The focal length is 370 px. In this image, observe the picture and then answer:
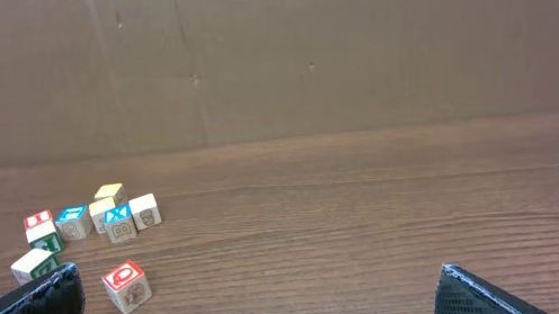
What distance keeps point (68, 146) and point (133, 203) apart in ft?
1.032

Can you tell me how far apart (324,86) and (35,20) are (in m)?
0.481

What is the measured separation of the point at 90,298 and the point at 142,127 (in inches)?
13.82

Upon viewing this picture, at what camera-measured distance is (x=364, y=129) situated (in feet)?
2.073

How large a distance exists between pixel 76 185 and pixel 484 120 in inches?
26.44

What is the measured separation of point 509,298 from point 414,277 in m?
0.279

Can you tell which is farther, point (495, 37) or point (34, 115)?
point (34, 115)

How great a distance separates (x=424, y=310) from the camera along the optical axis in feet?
0.992

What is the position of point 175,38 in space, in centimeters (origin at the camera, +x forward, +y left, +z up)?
(57.0, 16.7, 18.9)

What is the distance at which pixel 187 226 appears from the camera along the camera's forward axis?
0.442 m

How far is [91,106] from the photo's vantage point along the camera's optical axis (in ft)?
2.048

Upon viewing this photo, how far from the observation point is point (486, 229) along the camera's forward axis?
1.246ft

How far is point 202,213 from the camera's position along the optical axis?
1.522 feet

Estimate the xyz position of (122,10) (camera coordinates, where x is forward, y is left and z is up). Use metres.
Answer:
(0.552, 0.247, 0.230)

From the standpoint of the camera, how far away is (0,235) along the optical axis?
1.546 feet

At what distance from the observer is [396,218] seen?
16.16 inches

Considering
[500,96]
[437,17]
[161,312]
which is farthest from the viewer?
[500,96]

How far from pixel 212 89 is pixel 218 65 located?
4.1cm

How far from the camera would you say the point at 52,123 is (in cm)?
64.1

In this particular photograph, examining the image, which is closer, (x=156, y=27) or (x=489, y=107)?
(x=156, y=27)

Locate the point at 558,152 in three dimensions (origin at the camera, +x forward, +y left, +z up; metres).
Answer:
(0.493, -0.360, 0.006)

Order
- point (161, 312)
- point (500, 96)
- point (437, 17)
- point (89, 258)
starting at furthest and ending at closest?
point (500, 96) > point (437, 17) > point (89, 258) > point (161, 312)

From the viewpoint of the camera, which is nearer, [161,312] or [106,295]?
[161,312]
